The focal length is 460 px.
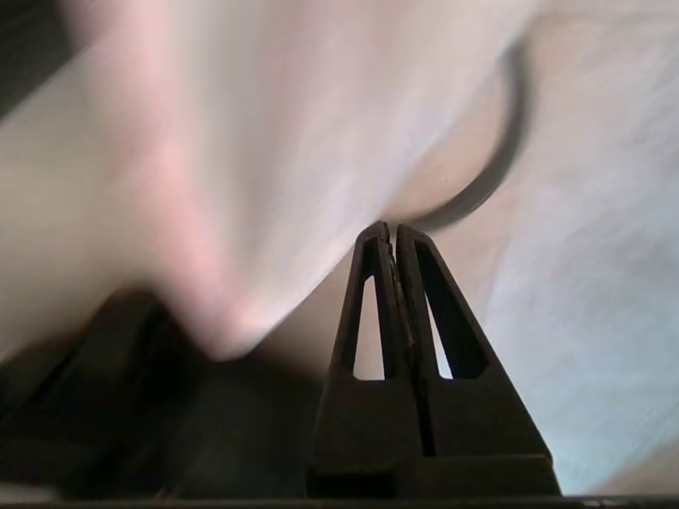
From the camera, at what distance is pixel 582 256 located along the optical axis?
1.509 ft

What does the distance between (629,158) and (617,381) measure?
359 mm

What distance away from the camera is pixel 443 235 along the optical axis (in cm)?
45.8

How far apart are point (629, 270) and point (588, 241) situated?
0.068 meters

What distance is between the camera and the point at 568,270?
47.3 cm

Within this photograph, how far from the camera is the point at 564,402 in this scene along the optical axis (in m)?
0.643

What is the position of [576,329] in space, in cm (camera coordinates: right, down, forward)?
(28.6, 9.0, 53.4)

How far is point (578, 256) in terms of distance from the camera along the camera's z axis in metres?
0.460

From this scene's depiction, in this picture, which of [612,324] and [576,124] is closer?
[576,124]

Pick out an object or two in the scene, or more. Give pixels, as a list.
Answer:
- hoop [505, 155]
- blurred bag [222, 142]

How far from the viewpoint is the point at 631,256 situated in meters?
0.454

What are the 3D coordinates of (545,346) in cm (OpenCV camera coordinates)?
(26.0, 11.6, 56.1)

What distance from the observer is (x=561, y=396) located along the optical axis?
0.632m

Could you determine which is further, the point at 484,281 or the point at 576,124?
the point at 484,281

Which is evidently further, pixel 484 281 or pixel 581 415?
pixel 581 415

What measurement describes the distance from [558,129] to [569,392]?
419 mm

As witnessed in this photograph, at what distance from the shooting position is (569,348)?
0.559 meters

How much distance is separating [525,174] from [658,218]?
14.6 cm
